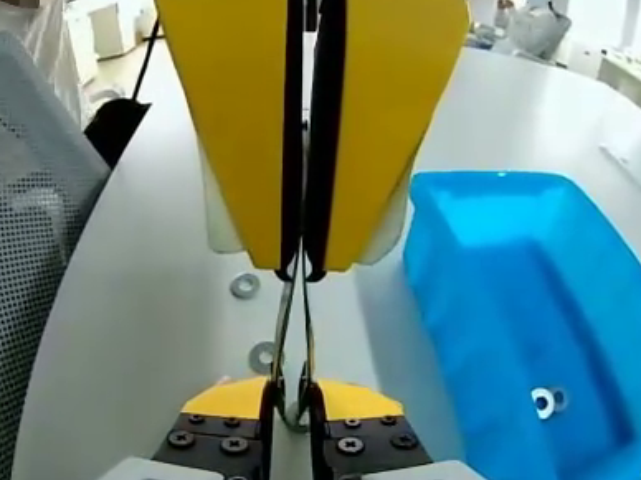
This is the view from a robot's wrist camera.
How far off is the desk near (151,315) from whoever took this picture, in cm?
About 15.8 cm from the camera.
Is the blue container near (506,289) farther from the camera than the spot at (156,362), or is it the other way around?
It would be the blue container near (506,289).
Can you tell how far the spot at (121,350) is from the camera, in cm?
The depth is 14.2 cm.
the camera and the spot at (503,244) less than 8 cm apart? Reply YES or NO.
NO
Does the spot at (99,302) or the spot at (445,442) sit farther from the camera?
The spot at (99,302) is farther.
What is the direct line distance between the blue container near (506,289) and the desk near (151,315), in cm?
Roughly 19.3 cm.
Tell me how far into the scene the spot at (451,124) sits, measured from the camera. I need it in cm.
Around 33.4 cm.
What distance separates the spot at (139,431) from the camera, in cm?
Depth: 11.6 cm.
